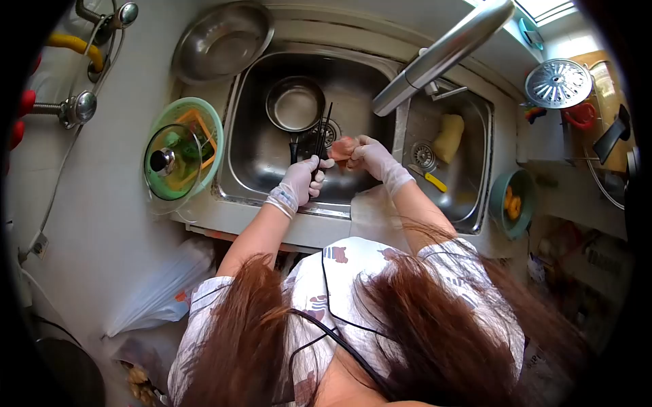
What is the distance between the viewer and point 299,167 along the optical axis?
0.409 m

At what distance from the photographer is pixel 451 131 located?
570 millimetres

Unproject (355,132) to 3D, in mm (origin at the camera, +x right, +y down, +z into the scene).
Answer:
(108, -216, 647)

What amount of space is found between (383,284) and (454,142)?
0.586 meters

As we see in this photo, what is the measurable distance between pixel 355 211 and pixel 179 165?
436 mm

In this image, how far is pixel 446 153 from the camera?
579mm

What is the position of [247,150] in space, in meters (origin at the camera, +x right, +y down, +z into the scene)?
(-0.215, -0.142, 0.567)

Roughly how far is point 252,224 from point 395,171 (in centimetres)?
29.9

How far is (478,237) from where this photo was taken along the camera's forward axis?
50.8 centimetres

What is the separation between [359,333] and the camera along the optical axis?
16.4 cm

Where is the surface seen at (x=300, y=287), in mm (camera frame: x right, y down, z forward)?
(-27, 115, 254)

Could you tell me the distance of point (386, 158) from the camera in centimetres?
41.5

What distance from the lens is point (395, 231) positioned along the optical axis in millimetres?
476

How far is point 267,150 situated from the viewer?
60.2cm

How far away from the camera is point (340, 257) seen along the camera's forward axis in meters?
0.318
